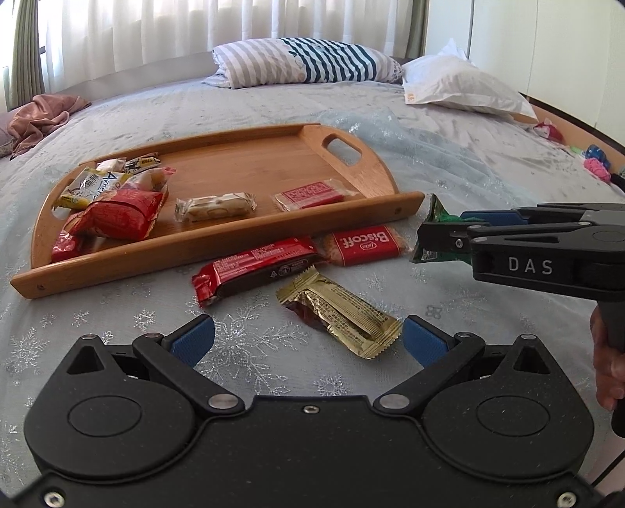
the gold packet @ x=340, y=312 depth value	0.164 m.
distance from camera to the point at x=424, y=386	0.064 m.
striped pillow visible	Y.
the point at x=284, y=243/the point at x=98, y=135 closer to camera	The point at x=284, y=243.
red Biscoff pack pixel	x=363, y=244
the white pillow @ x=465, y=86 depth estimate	0.799 m.
